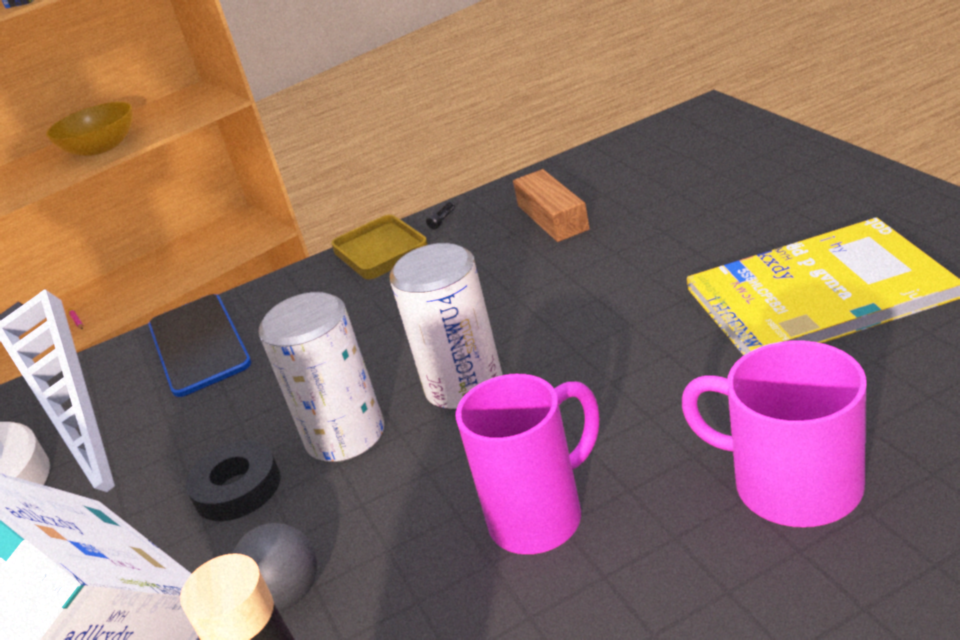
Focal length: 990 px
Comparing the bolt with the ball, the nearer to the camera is the ball.
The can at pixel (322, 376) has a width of six centimetres.
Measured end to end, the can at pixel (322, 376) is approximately thirteen centimetres.
